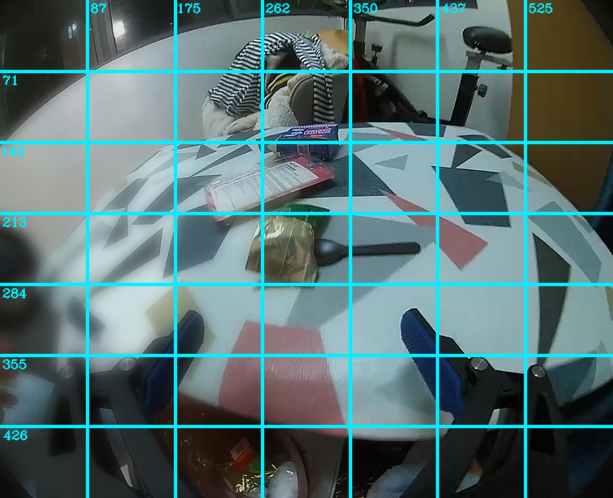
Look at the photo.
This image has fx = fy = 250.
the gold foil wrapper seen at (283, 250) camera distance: 0.19 m
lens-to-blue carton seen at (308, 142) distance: 0.35 m
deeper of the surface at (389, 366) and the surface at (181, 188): The surface at (181, 188)
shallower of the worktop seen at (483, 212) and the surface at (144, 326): The surface at (144, 326)
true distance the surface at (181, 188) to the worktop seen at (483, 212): 0.45 m
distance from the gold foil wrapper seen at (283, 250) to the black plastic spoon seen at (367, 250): 0.07 m
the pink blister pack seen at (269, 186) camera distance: 0.30 m
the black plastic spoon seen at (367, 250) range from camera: 0.21 m
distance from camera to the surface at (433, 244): 0.20 m
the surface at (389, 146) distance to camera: 0.38 m
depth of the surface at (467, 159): 0.32 m
